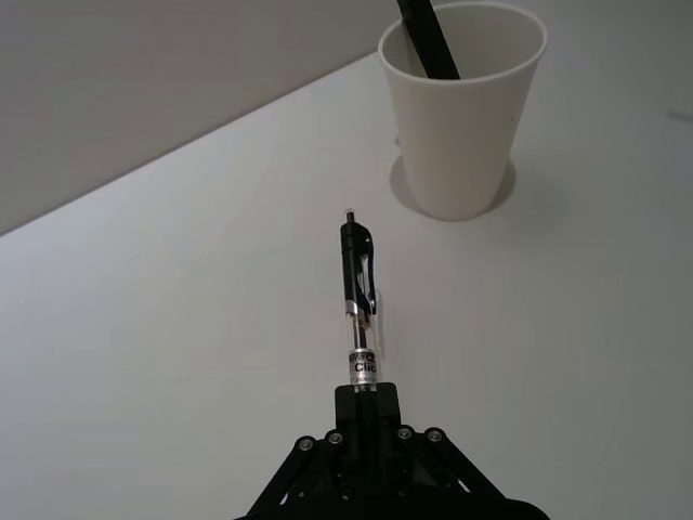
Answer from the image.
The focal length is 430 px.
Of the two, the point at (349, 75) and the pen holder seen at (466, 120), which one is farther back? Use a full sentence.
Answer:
Checking the point at (349, 75) against the pen holder seen at (466, 120), the farther from the camera turns out to be the point at (349, 75).
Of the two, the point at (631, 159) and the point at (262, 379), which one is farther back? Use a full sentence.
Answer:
Checking the point at (631, 159) against the point at (262, 379), the farther from the camera turns out to be the point at (631, 159).
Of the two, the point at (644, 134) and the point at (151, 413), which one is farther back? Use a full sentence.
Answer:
Checking the point at (644, 134) against the point at (151, 413), the farther from the camera turns out to be the point at (644, 134).
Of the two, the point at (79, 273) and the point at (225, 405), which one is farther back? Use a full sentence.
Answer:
Checking the point at (79, 273) against the point at (225, 405), the farther from the camera turns out to be the point at (79, 273).
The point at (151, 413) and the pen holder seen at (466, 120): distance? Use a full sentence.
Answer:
Taking depth into account, the point at (151, 413) and the pen holder seen at (466, 120) are 0.236 m apart.
